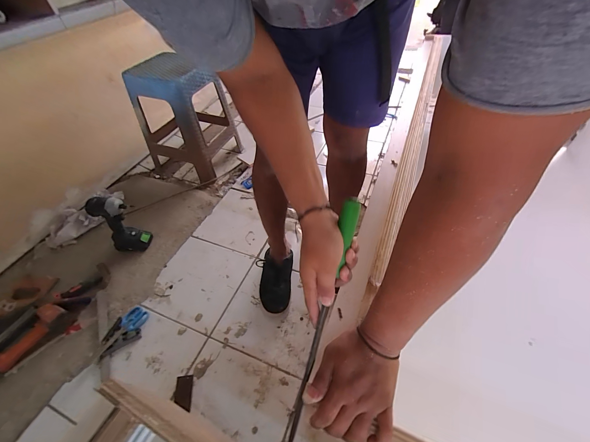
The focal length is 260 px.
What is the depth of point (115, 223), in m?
0.903
